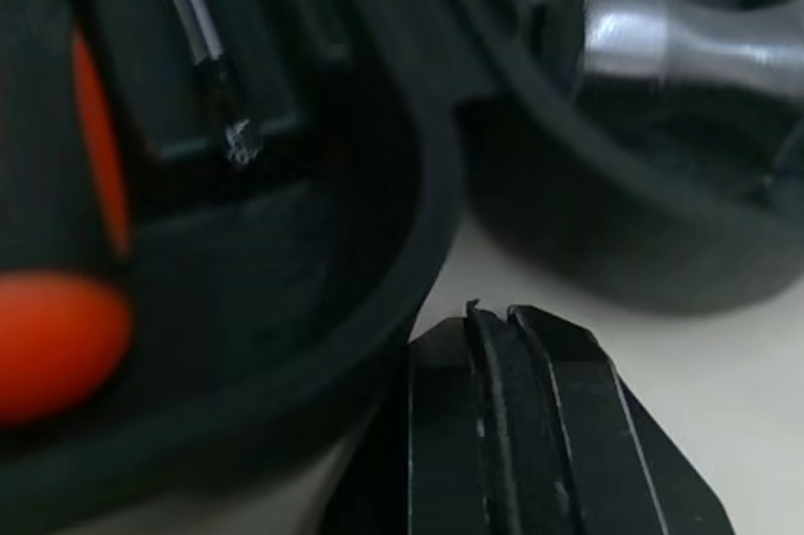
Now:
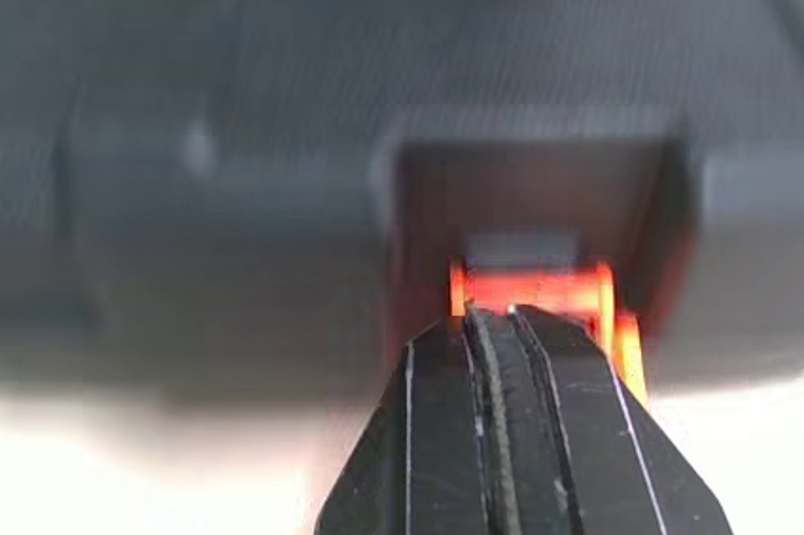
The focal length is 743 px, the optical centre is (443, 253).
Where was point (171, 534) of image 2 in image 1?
out of view
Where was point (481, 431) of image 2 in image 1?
on the gripper
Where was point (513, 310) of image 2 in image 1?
on the gripper
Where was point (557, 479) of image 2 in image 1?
on the gripper
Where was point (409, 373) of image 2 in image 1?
on the gripper
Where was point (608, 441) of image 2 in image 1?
on the gripper
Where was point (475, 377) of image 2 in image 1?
on the gripper
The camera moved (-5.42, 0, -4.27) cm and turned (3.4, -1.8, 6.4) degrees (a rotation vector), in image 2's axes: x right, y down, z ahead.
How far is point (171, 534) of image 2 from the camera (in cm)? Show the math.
In image 1: out of view, so can't triangulate
Depth ≈ 12.2 cm
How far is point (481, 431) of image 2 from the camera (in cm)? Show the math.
In image 1: it moves with the camera, so can't triangulate
Depth ≈ 6.5 cm
